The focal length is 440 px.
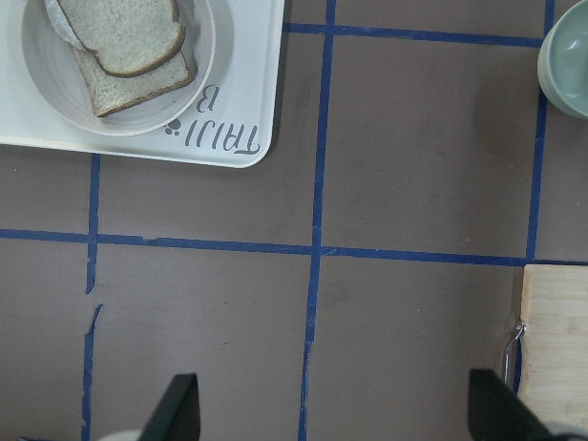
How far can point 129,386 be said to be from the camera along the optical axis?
49.0 cm

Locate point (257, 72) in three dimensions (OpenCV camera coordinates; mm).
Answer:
(-39, -158, 474)

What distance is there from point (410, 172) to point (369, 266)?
4.41 inches

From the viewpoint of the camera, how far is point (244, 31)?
1.548ft

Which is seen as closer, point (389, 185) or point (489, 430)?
point (489, 430)

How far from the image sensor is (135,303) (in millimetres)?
485

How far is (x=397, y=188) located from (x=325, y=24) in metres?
0.192

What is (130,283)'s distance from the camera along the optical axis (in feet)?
1.588

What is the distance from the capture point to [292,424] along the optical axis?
1.625ft

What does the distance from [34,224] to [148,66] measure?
0.213 meters

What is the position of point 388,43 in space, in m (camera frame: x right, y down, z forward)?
(0.100, -0.189, 0.473)

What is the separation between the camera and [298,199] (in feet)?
1.582

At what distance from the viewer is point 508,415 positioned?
0.383ft

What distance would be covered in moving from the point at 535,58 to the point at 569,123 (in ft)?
0.259

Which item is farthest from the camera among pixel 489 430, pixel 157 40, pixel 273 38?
pixel 273 38

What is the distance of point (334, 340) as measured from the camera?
1.608 ft

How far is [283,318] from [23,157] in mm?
331

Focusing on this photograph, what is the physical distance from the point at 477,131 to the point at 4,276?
53.7 cm

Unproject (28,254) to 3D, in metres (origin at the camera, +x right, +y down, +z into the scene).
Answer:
(-0.289, 0.037, 0.483)

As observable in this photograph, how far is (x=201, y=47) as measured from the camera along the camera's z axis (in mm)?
473

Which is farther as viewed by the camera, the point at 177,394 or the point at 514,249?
the point at 514,249

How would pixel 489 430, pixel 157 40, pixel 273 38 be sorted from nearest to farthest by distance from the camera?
pixel 489 430 < pixel 157 40 < pixel 273 38
